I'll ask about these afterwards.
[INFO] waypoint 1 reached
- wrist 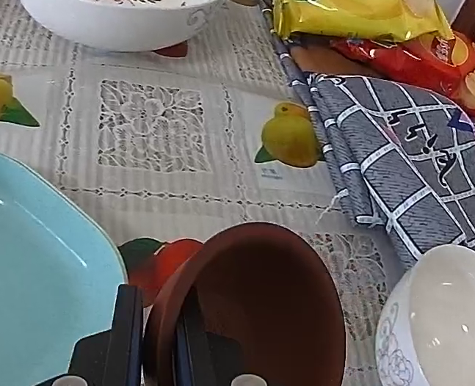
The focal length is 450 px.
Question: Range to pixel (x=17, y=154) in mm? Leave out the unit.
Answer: 266

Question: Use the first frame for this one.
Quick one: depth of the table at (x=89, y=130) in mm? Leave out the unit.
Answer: 298

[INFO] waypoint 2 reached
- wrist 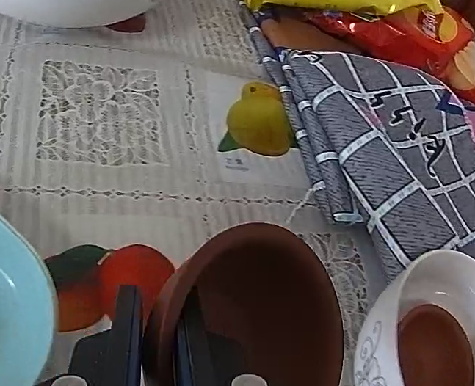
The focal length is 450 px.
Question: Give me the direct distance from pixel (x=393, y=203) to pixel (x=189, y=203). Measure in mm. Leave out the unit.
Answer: 122

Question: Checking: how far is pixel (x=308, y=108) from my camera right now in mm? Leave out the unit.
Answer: 309

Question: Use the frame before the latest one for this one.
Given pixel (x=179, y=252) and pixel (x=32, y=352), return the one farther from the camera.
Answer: pixel (x=179, y=252)

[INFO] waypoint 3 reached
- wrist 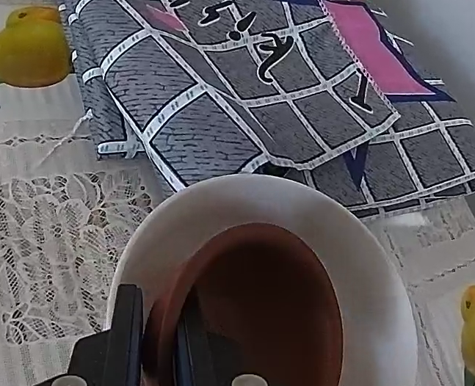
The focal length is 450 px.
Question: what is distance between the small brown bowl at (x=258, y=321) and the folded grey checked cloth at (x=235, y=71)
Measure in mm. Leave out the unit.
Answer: 155

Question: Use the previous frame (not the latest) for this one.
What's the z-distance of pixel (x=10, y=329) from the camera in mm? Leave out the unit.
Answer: 171

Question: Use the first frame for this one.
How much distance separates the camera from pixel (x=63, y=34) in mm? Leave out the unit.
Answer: 316

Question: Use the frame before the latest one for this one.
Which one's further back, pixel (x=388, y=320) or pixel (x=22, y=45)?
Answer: pixel (x=22, y=45)

